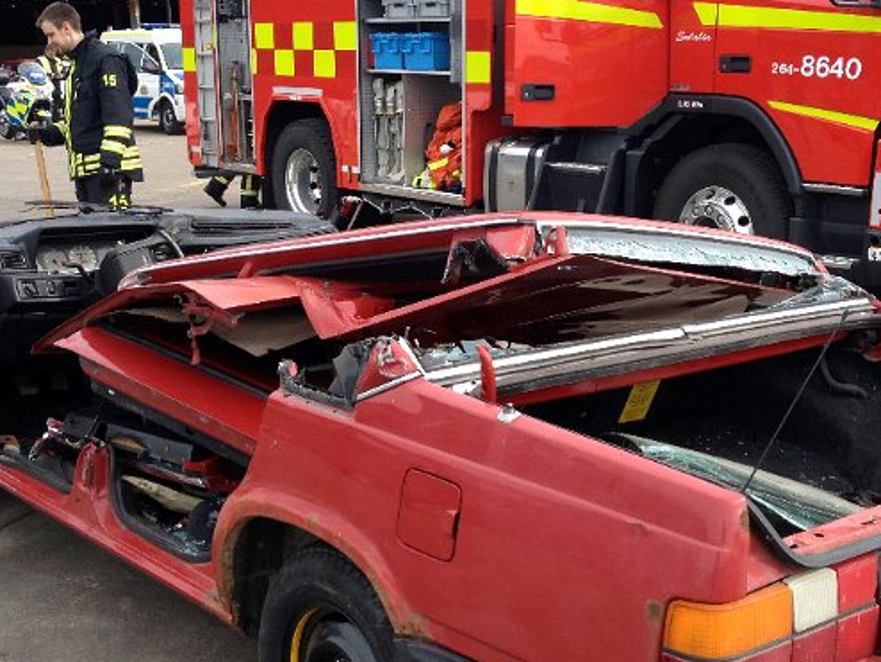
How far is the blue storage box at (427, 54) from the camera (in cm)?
900.0
